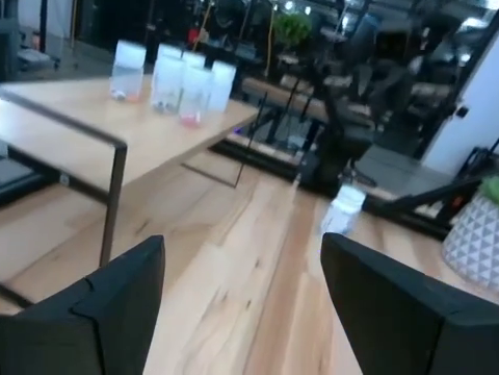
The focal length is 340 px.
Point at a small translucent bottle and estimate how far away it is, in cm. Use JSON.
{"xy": [195, 84], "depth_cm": 36.8}
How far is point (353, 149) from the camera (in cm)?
66.5
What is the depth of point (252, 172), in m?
0.72
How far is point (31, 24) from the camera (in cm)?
367.0
